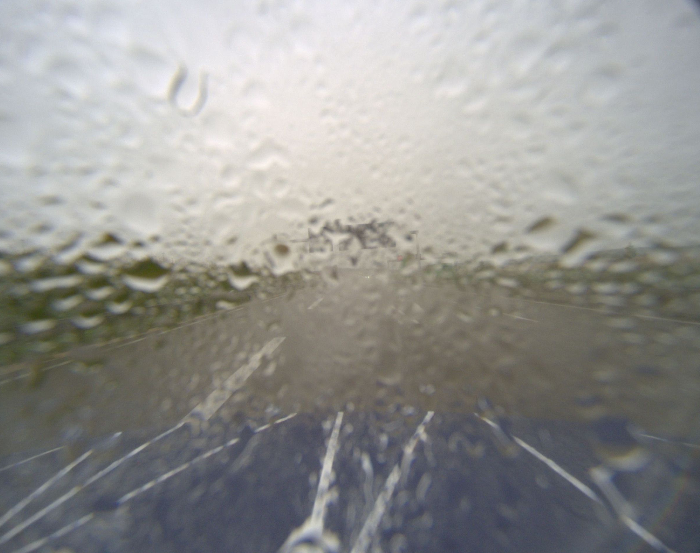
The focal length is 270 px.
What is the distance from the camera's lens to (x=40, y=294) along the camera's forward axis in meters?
9.52

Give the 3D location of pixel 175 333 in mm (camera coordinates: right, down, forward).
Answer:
(-5530, 1798, 8215)

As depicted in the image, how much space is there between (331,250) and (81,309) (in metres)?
34.2

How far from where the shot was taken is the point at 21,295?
9.02 metres

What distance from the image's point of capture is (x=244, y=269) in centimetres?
3529

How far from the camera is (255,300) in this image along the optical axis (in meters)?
19.5

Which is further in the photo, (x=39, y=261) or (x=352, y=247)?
(x=352, y=247)

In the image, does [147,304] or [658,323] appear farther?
[147,304]

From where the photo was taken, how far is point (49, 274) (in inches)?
436

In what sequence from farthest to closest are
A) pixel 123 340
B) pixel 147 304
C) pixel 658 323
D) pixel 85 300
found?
pixel 147 304
pixel 85 300
pixel 658 323
pixel 123 340

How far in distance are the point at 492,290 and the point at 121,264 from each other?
81.0 ft

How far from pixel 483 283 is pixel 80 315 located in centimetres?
2324

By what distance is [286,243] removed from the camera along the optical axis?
140 ft

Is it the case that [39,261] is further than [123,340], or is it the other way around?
[39,261]

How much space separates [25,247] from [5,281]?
3.82m

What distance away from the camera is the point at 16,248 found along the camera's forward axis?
10814 mm

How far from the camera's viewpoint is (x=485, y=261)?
7459cm

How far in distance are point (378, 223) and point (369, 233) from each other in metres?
2.14

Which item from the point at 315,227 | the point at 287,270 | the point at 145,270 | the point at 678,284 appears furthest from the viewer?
the point at 287,270

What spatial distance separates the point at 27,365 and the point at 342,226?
36.4 meters

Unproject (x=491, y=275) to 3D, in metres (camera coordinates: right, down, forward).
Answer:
(11.06, -0.08, 21.34)

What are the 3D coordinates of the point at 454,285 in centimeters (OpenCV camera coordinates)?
(1009, 84, 2622)

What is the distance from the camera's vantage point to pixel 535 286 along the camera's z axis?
15325 mm
